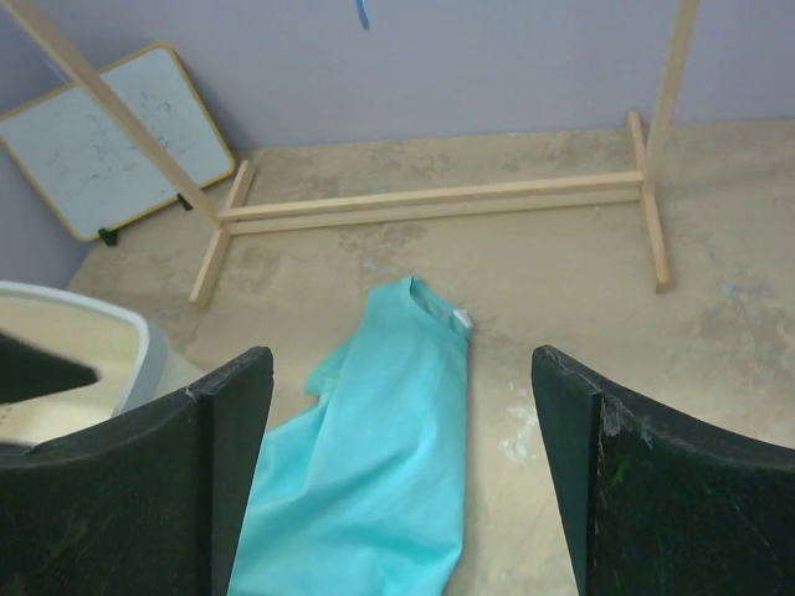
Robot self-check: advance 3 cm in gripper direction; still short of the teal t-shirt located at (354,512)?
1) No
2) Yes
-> 2) Yes
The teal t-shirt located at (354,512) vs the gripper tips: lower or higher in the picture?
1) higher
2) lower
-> 2) lower
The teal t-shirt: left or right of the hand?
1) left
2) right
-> 1) left
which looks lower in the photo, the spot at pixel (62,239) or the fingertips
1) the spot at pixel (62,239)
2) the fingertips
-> 2) the fingertips
